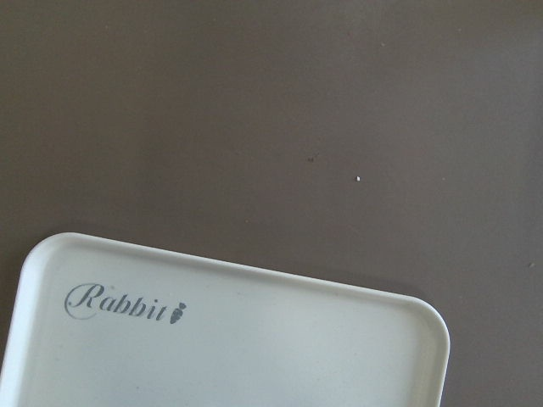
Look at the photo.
Find the depth of pixel (127, 129).
Options: 7.9 inches | 11.5 inches
11.5 inches
Is pixel (469, 243) out past 19 inches from the camera?
Options: No | Yes
No
From where this photo was taken, how far away is pixel (361, 227)?
Options: 5.4 inches | 11.5 inches | 2.6 inches
11.5 inches
Can you estimate how far pixel (127, 129) is from pixel (449, 119)?
Options: 9.5 inches | 15.3 inches
9.5 inches
How far away from the viewer does pixel (404, 285) sit?
Options: 11.4 inches | 58.4 inches | 33.9 inches | 19.7 inches
11.4 inches
Depth of pixel (378, 243) from the viewer?
Options: 11.5 inches | 7.8 inches
11.5 inches
